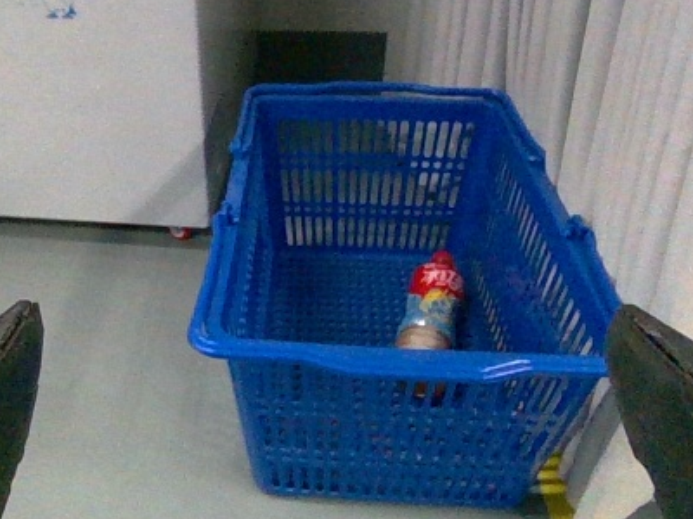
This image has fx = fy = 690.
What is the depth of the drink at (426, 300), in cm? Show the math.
Physical size ≈ 5.5 cm
Edges: (408, 297), (457, 306)
Apparent size = √((457 − 408)² + (306 − 297)²) = 50 px
Depth = focal length × physical size / apparent size = 690 × 5.5 / 50 = 75.9 cm
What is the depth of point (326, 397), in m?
0.568
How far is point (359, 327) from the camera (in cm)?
82.9
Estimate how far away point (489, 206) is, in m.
0.797
